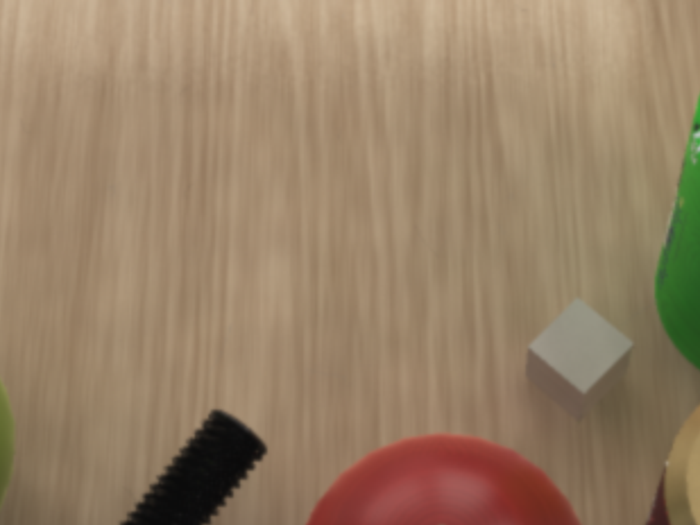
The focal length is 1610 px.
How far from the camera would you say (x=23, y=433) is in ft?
1.561

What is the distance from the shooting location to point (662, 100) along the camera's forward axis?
0.515 meters

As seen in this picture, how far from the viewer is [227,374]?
480mm

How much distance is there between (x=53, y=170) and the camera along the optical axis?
0.516 metres

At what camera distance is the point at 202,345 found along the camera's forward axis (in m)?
0.485
